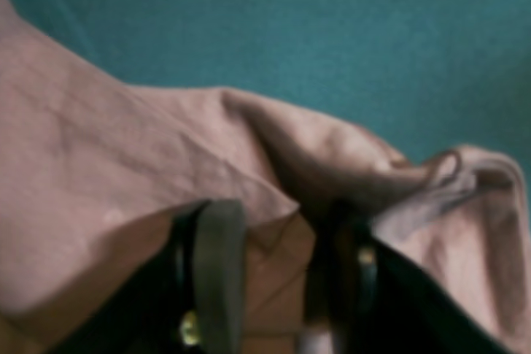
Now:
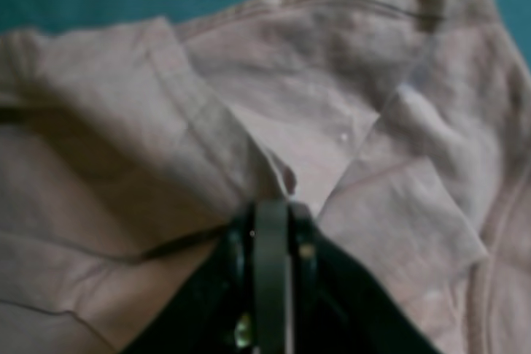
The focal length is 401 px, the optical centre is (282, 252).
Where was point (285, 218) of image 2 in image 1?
on the gripper
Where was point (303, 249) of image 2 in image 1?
on the gripper
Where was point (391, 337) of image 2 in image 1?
on the gripper
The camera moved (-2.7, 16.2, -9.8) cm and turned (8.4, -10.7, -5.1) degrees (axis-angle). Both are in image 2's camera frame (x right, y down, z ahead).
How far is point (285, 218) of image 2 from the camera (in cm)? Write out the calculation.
Same point in image 1: it moves with the camera, so can't triangulate
Estimated depth ~ 10.1 cm
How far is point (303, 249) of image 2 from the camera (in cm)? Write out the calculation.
Same point in image 1: it moves with the camera, so can't triangulate
Estimated depth ~ 9.3 cm
